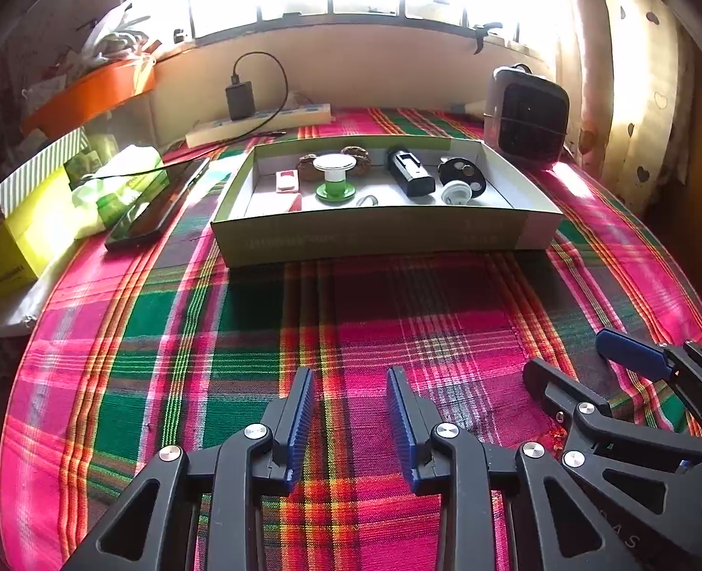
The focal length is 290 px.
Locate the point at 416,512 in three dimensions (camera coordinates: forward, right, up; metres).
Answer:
(0.083, 0.025, -0.086)

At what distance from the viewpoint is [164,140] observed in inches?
18.73

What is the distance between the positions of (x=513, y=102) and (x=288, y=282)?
1.090ft

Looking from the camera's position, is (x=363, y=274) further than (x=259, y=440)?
Yes

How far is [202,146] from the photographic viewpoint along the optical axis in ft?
1.305

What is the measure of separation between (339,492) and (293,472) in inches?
1.49

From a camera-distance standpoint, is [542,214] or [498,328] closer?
[498,328]

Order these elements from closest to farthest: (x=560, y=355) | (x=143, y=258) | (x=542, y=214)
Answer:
(x=560, y=355), (x=542, y=214), (x=143, y=258)

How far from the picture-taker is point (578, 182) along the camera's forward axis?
0.313 meters

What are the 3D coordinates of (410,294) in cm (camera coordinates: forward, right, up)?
(16.1, 3.4, -0.5)

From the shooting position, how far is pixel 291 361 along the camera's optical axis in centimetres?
13.3

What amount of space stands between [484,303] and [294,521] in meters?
0.148

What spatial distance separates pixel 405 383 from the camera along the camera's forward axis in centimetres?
10.1

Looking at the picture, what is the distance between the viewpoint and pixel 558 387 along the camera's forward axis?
9.6 centimetres

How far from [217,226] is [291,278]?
5.4 cm

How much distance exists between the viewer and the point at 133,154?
261 mm

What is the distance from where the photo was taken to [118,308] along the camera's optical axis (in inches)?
6.21

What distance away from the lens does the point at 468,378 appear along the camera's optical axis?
124mm

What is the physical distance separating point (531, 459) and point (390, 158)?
0.850 ft

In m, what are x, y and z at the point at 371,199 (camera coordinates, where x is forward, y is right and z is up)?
(0.219, 0.016, 0.067)

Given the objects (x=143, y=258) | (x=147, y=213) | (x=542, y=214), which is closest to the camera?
(x=542, y=214)

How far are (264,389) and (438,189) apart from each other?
21.8cm
